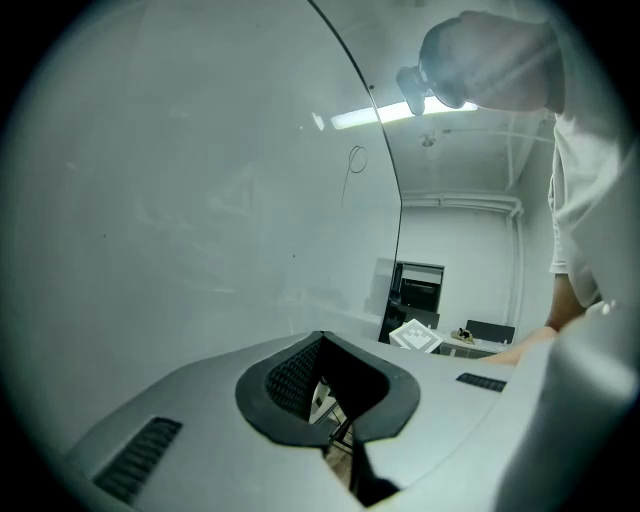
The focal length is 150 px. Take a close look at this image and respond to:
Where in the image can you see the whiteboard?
(180,199)

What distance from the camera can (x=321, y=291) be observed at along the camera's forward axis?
8.11 inches

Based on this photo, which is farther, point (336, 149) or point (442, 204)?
point (442, 204)

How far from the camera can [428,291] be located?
2.260 m

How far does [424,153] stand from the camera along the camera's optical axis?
6.253 feet

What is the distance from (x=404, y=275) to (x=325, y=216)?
287.4 centimetres

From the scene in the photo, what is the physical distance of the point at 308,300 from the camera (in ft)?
0.603

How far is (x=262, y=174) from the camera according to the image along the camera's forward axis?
110mm

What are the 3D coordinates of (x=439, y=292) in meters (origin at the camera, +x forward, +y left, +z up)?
(2.101, -1.966, -0.619)

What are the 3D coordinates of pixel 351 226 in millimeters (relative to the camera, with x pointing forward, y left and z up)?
(259, -53, 51)

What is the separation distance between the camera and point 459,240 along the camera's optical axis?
2046 mm

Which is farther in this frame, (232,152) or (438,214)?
(438,214)

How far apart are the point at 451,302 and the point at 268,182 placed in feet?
9.444

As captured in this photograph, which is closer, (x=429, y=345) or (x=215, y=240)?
(x=215, y=240)

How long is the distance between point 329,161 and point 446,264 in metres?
2.847

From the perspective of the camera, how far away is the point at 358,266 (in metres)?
0.313

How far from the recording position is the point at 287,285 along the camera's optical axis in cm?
15.2

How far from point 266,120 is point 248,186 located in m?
0.065
